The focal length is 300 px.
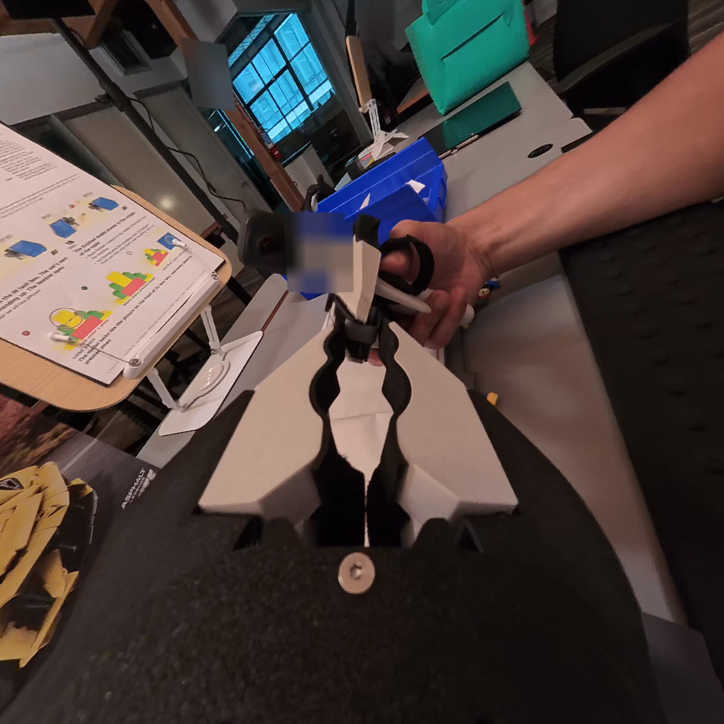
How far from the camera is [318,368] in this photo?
0.339 ft

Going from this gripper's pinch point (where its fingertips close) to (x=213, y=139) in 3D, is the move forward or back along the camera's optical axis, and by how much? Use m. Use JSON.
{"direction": "forward", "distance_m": 4.808}

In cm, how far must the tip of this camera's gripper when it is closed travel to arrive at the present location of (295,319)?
43.4

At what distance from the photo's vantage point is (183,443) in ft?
1.555

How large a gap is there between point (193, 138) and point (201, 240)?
5720 millimetres

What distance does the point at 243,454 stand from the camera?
0.075 metres

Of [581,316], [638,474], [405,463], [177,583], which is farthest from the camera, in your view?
[581,316]

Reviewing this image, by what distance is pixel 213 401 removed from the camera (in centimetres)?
51.0

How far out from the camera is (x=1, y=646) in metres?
0.251

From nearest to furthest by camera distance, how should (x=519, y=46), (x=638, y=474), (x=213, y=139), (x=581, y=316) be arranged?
(x=638, y=474) < (x=581, y=316) < (x=519, y=46) < (x=213, y=139)

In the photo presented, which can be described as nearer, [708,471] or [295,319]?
[708,471]

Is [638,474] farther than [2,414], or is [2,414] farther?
[2,414]

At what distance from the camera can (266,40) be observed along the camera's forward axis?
4963mm

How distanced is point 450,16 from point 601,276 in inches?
45.89

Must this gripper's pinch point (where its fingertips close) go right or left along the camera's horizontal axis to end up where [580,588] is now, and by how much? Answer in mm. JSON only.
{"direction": "right", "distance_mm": 37}

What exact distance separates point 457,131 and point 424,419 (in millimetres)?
982

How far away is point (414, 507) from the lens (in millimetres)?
71

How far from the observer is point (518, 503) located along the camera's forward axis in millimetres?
64

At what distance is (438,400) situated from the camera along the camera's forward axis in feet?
0.302

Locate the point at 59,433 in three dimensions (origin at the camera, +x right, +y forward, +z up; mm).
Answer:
(-335, 337, -79)

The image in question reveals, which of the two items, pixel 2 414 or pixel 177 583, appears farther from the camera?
pixel 2 414

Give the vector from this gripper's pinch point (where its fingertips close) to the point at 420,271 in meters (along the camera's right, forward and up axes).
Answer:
(0.038, 0.045, 0.045)

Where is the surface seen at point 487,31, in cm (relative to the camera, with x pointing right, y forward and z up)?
(37.8, 91.5, 99.5)

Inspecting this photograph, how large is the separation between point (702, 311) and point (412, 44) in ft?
4.631

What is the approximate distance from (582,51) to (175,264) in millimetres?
1270

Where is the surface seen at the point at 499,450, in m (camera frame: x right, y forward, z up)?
(0.035, 0.076, -0.022)

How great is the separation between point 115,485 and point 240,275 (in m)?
4.751
